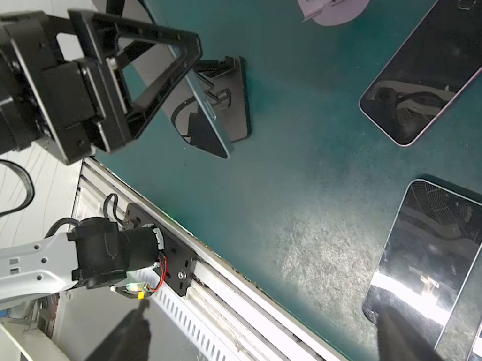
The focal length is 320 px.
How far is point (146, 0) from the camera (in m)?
0.195
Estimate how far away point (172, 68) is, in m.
0.197
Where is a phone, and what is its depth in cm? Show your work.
Pixel: (473, 20)
Opposite edges: (413, 31), (469, 82)
Size in pixels = √((469 − 413)² + (82 − 31)²) = 76 px
Physical size ≈ 7.0 cm
Depth = focal length × physical size / size in pixels = 320 × 7.0 / 76 = 29.5 cm
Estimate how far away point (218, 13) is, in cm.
49.9
